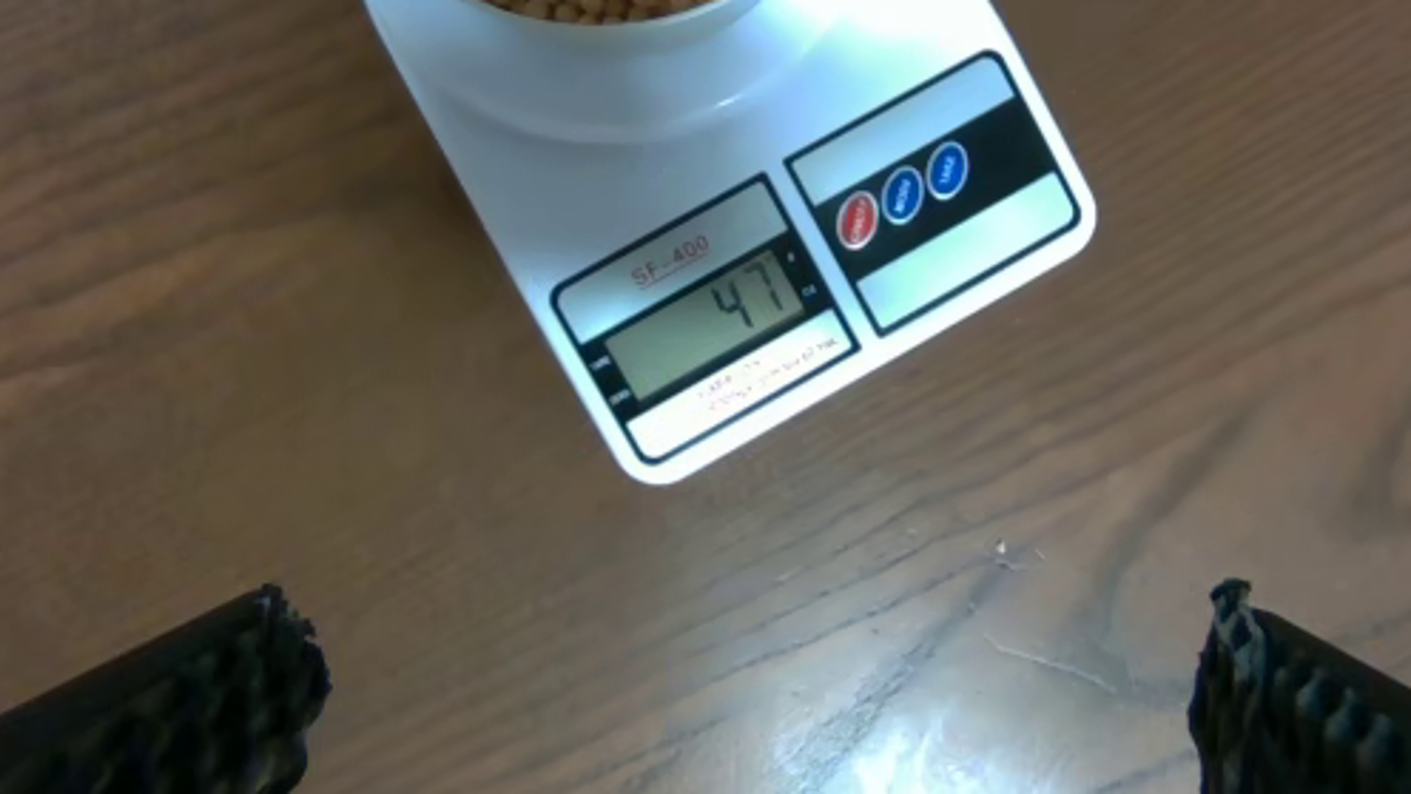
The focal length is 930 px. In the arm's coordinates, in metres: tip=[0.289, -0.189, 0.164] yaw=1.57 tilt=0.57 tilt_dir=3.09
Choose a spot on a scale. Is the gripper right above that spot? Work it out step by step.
Scale: at (772, 180)
Spot straight below the gripper: (740, 518)
Error right in the picture ~ 0.007 m
Error up in the picture ~ 0.092 m
Picture right, in the arm's axes = (cos(yaw), sin(yaw)) = (cos(1.57), sin(1.57)) = (0.001, 1.000)
Picture up, in the arm's axes = (-sin(yaw), cos(yaw)) = (-1.000, 0.001)
Move = error right * picture right + error up * picture up = 0.007 * (0.001, 1.000) + 0.092 * (-1.000, 0.001) = (-0.092, 0.007) m
Target = tip + move = (0.289, -0.189) + (-0.092, 0.007) = (0.197, -0.182) m
Distance to move = sqrt((-0.092)**2 + 0.007**2) = 0.092 m
Lined up (within 0.02 m)? 0.092 >= 0.02, so no
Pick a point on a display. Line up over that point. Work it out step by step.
Display: at (746, 300)
Spot straight below the gripper: (740, 518)
Error right in the picture ~ 0.000 m
Error up in the picture ~ 0.060 m
Picture right, in the arm's axes = (cos(yaw), sin(yaw)) = (cos(1.57), sin(1.57)) = (0.001, 1.000)
Picture up, in the arm's axes = (-sin(yaw), cos(yaw)) = (-1.000, 0.001)
Move = error right * picture right + error up * picture up = 0.000 * (0.001, 1.000) + 0.060 * (-1.000, 0.001) = (-0.060, 0.000) m
Target = tip + move = (0.289, -0.189) + (-0.060, 0.000) = (0.229, -0.189) m
Distance to move = sqrt((-0.060)**2 + 0.000**2) = 0.060 m
Already lined up (within 0.02 m)? 0.060 >= 0.02, so no
